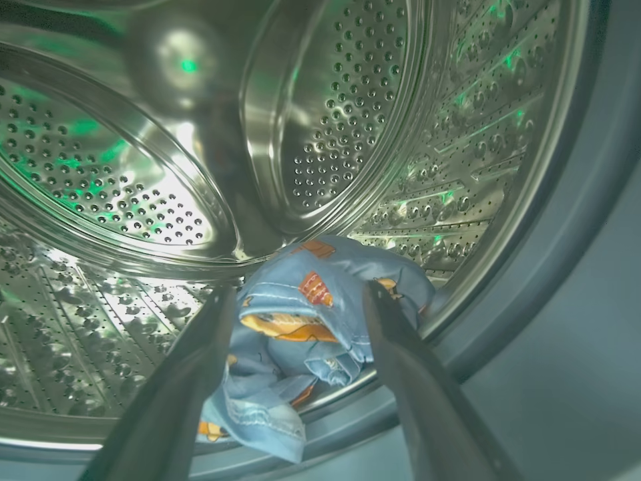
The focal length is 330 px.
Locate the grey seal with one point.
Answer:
(615,267)

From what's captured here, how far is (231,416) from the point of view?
140mm

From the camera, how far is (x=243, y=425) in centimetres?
14.1

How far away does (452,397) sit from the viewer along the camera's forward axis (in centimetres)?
6.2

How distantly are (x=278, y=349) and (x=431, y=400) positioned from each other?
0.350 ft

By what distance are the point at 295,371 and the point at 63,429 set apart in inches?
5.30

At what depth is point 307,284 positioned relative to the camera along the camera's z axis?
14.4cm

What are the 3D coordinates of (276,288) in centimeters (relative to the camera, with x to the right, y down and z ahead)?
(-1.9, 2.1, 14.0)

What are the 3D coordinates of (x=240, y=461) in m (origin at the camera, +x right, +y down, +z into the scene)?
(-0.041, 0.114, 0.159)

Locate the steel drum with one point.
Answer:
[81,168]

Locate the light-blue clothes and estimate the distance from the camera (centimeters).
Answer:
[308, 321], 14.2 centimeters

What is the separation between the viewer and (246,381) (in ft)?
0.50

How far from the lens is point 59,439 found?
0.16 m

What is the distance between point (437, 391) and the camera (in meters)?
0.06

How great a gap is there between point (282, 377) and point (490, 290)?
0.343 ft

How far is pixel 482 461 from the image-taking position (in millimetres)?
52
